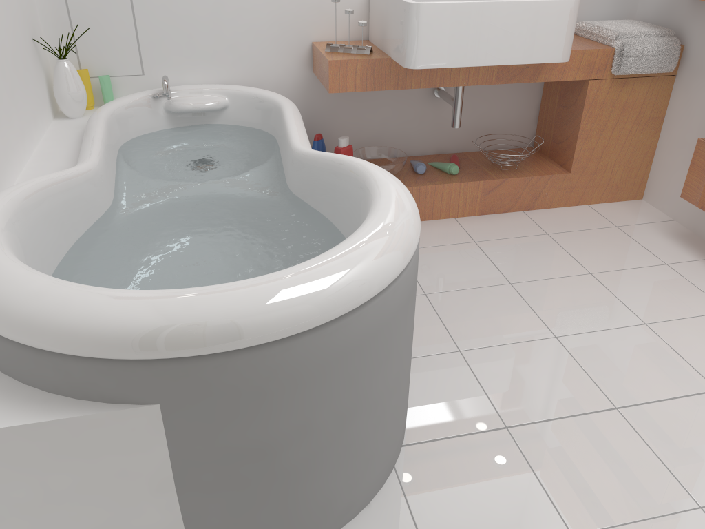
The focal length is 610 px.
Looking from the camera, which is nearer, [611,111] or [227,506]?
[227,506]

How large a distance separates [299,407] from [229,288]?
263 millimetres

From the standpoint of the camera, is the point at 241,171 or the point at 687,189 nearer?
the point at 241,171

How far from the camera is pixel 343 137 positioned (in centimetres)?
255

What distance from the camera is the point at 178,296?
100 cm

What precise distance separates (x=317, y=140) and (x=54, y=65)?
3.51 ft

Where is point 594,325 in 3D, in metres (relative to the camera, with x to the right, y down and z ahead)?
(0.81, 0.20, 2.04)

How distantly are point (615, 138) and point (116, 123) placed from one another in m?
2.10

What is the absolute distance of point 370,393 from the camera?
4.08 ft

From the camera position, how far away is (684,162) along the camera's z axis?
264 cm

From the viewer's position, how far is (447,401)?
5.65ft

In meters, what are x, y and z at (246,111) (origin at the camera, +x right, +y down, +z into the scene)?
(-0.43, -0.61, 2.45)

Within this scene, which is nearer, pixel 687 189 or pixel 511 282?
pixel 511 282

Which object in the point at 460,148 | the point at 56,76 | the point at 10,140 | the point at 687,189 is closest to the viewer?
the point at 10,140

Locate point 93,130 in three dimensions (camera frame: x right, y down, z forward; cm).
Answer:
(-84, -44, 198)

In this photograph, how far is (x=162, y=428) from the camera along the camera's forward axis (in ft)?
3.42

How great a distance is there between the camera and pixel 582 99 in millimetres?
2614

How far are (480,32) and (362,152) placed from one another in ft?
2.64

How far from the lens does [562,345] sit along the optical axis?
1950mm

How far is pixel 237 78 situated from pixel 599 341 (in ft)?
5.74

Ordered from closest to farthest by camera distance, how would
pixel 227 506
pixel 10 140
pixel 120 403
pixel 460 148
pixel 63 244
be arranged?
pixel 120 403, pixel 227 506, pixel 63 244, pixel 10 140, pixel 460 148

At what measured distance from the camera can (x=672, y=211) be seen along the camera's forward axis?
108 inches

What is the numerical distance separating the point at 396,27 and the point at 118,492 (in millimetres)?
1782
